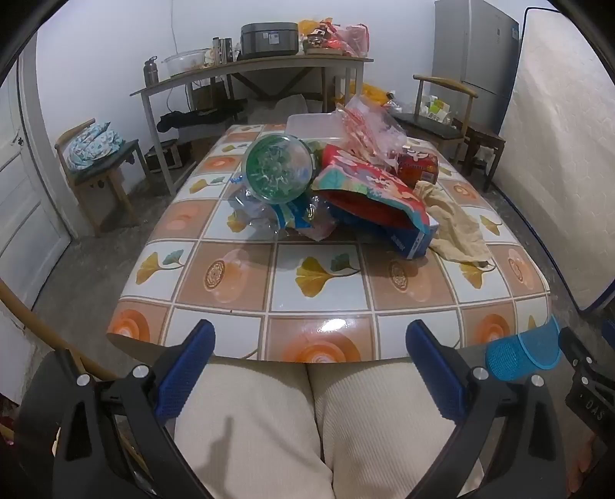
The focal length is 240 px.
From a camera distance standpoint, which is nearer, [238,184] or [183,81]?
[238,184]

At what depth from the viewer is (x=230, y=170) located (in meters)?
0.430

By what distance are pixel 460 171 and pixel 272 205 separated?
158.3cm

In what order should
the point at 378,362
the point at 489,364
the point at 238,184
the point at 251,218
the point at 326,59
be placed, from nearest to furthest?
the point at 378,362
the point at 251,218
the point at 238,184
the point at 489,364
the point at 326,59

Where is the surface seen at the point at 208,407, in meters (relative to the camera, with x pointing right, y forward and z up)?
(-0.088, 0.164, -0.133)

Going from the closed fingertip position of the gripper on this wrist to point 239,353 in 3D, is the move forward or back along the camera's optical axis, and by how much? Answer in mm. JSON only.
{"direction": "forward", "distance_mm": 60}

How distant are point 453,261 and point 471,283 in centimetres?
3.9

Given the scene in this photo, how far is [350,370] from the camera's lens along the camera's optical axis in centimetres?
20.1

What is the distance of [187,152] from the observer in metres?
1.607

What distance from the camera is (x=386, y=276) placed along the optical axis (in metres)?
0.248

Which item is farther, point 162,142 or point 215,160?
point 162,142

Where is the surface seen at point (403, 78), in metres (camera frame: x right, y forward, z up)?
(0.943, 1.675, 1.756)

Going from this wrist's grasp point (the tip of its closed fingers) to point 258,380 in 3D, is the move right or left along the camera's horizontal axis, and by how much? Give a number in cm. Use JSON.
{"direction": "left", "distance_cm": 4.5}

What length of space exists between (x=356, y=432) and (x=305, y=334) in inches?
4.15

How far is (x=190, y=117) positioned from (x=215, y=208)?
117.9 centimetres

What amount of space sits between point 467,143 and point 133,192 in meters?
2.421

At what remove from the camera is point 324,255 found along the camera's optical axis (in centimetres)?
27.1

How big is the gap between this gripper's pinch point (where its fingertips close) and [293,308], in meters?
0.095

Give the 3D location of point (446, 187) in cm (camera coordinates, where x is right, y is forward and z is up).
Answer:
(27.3, 39.0, 13.7)

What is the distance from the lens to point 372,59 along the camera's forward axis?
720 millimetres

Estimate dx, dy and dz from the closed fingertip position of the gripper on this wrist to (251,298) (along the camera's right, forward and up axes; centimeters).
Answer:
(-5.6, 10.0, -0.6)

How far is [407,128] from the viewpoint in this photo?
3.516ft

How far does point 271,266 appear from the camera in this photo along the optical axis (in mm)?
261

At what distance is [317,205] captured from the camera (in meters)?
0.275

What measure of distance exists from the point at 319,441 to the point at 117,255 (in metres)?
1.295

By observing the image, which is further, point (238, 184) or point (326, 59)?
point (326, 59)

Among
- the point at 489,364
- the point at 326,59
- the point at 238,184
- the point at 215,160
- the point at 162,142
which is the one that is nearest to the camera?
the point at 238,184
